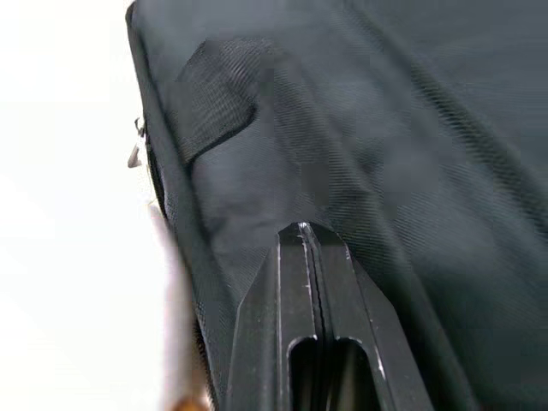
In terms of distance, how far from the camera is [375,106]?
0.104 meters

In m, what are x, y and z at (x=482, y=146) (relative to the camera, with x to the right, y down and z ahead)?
(0.055, -0.015, 0.087)

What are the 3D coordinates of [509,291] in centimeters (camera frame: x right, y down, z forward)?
(5.4, 2.0, 7.6)

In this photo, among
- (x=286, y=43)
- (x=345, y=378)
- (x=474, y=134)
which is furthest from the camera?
(x=286, y=43)

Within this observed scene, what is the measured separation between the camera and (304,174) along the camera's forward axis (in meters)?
0.109

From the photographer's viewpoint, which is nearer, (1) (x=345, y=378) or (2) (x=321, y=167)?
(1) (x=345, y=378)

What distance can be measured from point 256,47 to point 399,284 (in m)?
0.098

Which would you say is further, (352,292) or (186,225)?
(186,225)

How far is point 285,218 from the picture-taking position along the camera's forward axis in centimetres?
10.9

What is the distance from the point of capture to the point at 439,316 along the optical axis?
79 mm

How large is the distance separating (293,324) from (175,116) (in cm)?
11.2

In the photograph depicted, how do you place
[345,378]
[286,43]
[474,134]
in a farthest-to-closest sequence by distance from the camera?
[286,43]
[474,134]
[345,378]

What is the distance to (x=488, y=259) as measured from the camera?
0.078 m

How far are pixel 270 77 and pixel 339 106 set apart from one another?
30 millimetres

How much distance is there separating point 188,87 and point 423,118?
3.76 inches

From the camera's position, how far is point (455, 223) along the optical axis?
0.084 metres

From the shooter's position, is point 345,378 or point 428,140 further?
point 428,140

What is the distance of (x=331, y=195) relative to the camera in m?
0.099

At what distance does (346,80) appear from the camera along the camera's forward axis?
112 mm

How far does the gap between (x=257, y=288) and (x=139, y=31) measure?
0.169 meters

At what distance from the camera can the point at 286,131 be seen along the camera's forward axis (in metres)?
0.116

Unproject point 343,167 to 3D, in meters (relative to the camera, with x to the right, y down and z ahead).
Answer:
(0.020, -0.011, 0.099)
